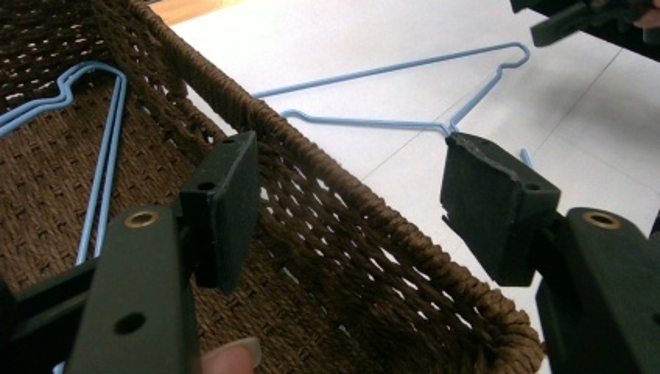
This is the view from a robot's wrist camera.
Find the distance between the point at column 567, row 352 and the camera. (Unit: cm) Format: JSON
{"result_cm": 7}

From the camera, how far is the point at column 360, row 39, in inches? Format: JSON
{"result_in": 16}

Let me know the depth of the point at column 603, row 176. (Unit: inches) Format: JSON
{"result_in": 12}

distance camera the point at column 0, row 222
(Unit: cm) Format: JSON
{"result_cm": 23}

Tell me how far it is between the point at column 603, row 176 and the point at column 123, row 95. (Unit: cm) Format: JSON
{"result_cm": 45}

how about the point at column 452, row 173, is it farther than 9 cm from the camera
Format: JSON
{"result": true}

